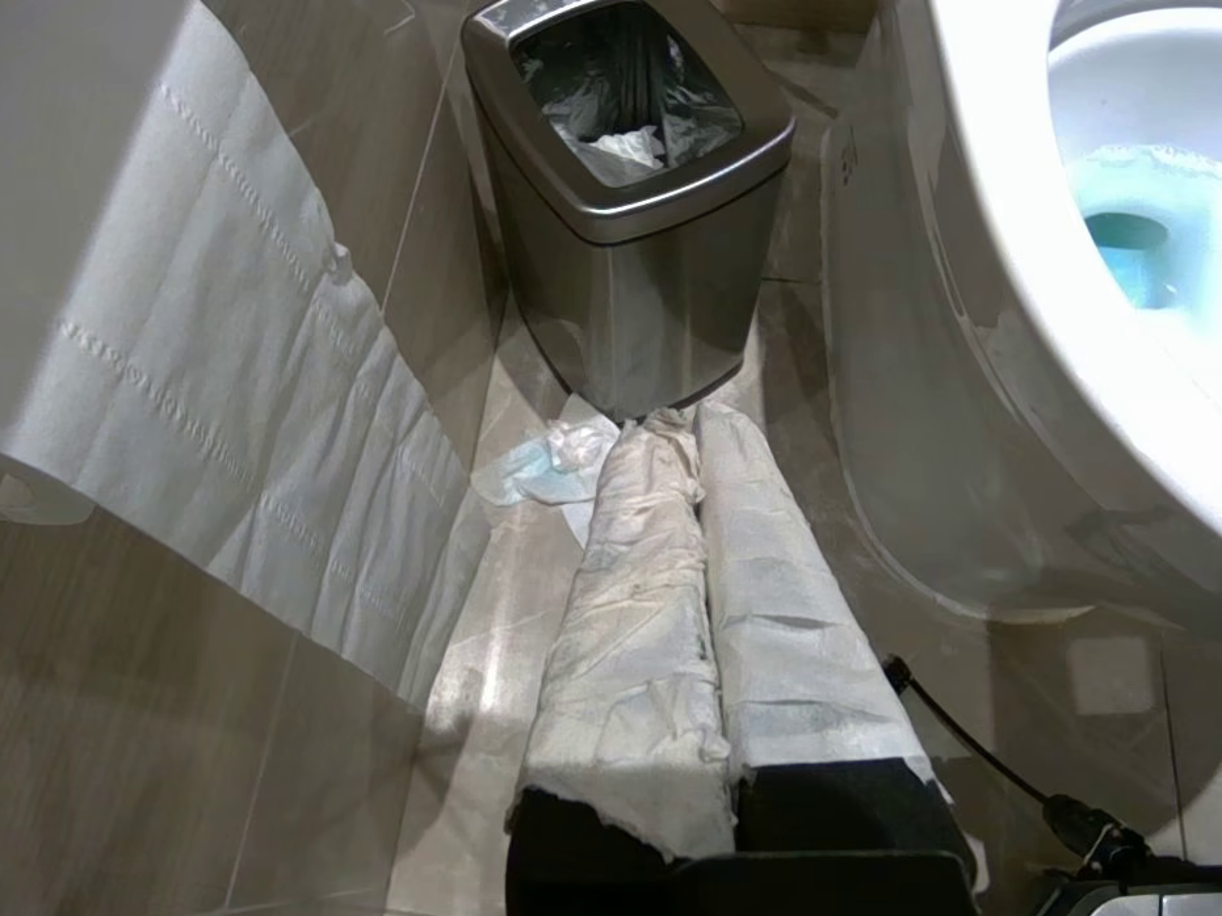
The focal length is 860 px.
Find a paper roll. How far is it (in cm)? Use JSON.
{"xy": [70, 299], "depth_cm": 15.4}
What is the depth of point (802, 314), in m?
0.847
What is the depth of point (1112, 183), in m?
0.579
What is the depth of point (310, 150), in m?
0.422
